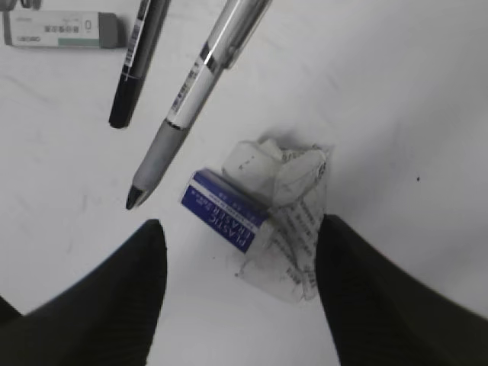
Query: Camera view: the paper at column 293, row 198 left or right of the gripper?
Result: right
